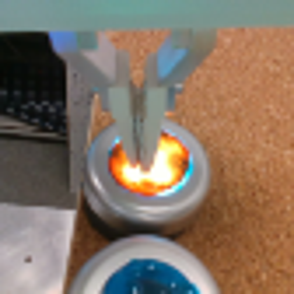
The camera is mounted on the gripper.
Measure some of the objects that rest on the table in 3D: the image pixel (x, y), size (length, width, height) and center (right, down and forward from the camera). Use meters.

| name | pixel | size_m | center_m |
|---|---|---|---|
| silver round tin | [127, 211] | [0.065, 0.057, 0.041] | [-0.001, 0.023, 0.201] |

